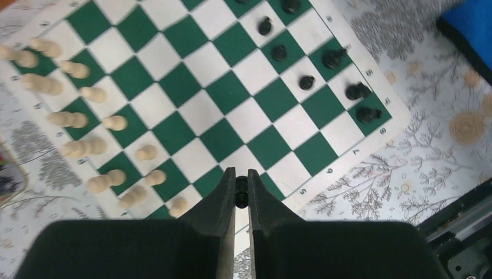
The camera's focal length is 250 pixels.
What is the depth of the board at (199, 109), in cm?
27.4
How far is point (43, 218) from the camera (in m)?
0.273
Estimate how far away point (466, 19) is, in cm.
25.1
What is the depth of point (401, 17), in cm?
27.1
